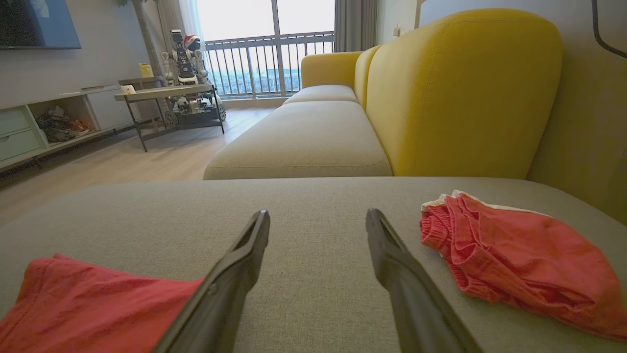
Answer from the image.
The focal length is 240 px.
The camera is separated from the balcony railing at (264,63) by 145.6 inches.
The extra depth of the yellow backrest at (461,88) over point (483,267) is 11.8 inches.
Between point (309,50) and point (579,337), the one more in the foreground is point (579,337).
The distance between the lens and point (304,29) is 134.4 inches.
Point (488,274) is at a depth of 8.2 inches.
